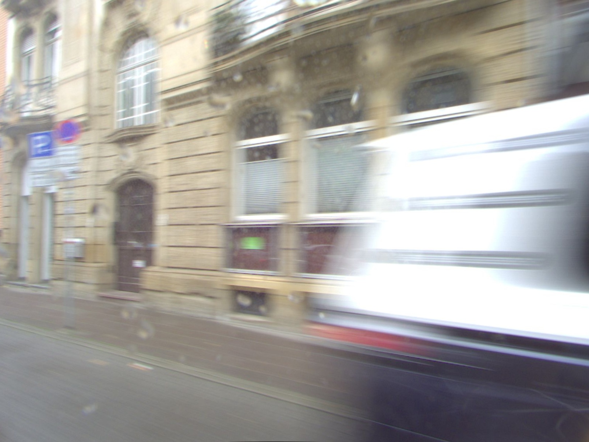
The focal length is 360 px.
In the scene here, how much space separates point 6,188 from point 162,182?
21.6ft

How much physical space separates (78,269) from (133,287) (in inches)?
57.0

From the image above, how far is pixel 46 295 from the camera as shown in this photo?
26.9ft

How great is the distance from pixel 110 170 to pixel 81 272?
7.73 feet

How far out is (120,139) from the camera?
7969 mm

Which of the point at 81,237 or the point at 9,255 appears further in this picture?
the point at 9,255

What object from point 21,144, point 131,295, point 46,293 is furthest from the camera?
point 21,144

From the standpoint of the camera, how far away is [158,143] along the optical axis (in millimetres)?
7409

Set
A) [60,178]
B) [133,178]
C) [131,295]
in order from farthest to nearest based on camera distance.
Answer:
[133,178], [131,295], [60,178]

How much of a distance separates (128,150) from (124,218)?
1656 millimetres

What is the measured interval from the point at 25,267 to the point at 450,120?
12544 mm

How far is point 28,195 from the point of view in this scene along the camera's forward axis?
10324mm

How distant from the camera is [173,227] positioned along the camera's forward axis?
6877 mm

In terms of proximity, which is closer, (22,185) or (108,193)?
(108,193)

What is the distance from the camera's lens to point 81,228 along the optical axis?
8.24 metres

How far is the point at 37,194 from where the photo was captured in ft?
31.0

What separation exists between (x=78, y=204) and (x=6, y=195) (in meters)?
3.66

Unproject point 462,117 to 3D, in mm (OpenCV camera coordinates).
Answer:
(473, -282, 1068)

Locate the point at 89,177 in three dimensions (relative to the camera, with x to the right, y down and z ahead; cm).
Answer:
(-486, -98, 824)

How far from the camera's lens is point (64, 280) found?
838cm

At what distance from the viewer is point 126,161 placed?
7.84 m

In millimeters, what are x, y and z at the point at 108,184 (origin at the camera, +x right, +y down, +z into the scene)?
(-4350, -814, 8149)

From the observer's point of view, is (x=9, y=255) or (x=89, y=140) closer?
(x=89, y=140)
